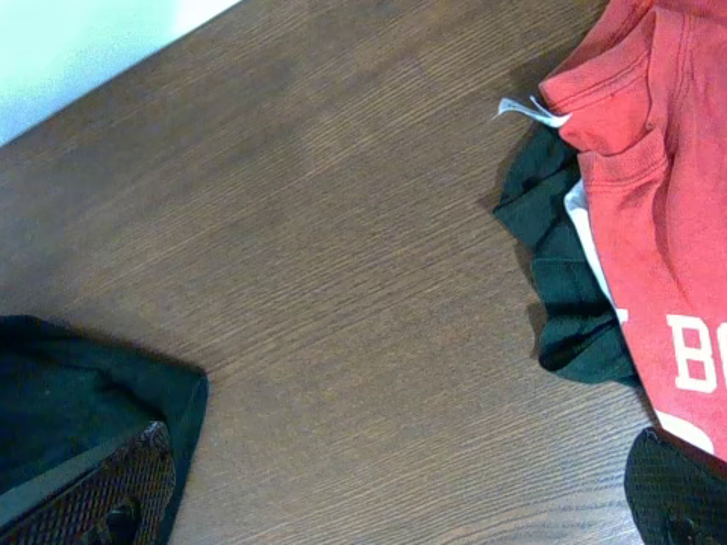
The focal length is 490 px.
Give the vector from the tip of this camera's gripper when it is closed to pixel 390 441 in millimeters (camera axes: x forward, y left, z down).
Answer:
(221, -11, 74)

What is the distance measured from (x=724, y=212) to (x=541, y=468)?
0.591ft

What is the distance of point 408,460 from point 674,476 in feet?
0.827

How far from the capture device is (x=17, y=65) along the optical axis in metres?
0.348

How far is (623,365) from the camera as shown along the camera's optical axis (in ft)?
0.900

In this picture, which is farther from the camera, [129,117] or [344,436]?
[129,117]

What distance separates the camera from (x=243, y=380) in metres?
0.345

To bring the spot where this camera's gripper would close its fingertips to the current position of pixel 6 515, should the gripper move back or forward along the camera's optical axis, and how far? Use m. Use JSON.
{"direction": "back", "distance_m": 0.032}

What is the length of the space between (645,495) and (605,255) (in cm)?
20.9

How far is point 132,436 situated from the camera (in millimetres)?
87

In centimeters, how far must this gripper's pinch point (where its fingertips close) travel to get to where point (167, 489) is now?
4.5

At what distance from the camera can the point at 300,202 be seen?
0.344 meters

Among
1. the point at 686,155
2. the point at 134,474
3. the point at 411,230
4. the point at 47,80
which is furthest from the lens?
the point at 47,80

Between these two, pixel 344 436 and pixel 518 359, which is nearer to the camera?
pixel 518 359

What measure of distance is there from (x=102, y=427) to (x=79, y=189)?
180 millimetres

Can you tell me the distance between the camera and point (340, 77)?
1.127 feet

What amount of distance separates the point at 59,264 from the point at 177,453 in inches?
6.83

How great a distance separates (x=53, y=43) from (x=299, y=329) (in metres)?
0.253

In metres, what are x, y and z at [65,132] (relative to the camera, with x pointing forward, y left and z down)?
(0.399, 0.232, -0.110)

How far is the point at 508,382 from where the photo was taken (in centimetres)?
30.0

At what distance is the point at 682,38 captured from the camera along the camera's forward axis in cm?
26.4

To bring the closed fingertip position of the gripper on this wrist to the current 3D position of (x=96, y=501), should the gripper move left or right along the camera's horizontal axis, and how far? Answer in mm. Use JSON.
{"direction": "left", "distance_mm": 46}

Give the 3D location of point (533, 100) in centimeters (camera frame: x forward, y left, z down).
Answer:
(29.5, -10.5, -10.6)

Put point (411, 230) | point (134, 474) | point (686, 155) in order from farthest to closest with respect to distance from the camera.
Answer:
point (411, 230) > point (686, 155) > point (134, 474)

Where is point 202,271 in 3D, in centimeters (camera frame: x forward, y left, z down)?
(36.0, 11.4, -0.1)

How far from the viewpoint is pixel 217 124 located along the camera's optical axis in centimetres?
36.5

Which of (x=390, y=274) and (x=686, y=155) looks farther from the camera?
(x=390, y=274)
